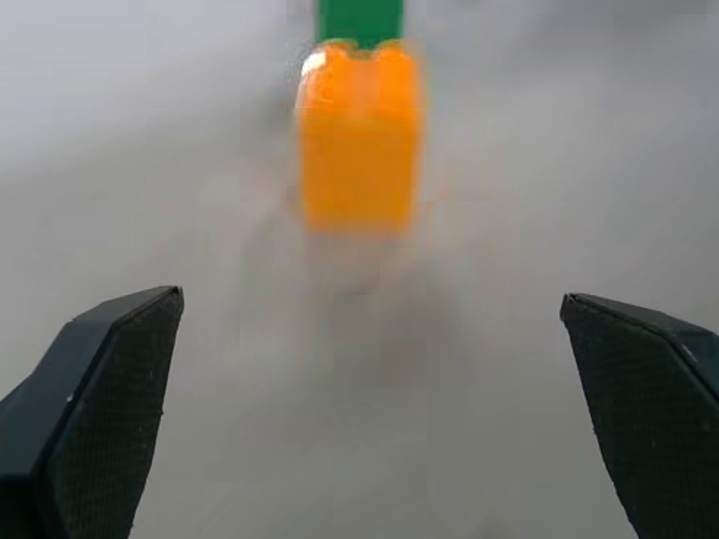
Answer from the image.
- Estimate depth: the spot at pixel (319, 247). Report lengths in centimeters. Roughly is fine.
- About 17 cm.
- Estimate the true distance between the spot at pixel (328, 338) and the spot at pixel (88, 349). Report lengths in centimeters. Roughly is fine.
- About 9 cm.
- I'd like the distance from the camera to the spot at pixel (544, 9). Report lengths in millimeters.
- About 270 mm.
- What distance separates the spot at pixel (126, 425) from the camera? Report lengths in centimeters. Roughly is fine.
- About 7 cm.
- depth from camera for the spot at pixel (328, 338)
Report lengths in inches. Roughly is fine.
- About 6 in.
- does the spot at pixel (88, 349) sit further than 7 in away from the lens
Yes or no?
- No.
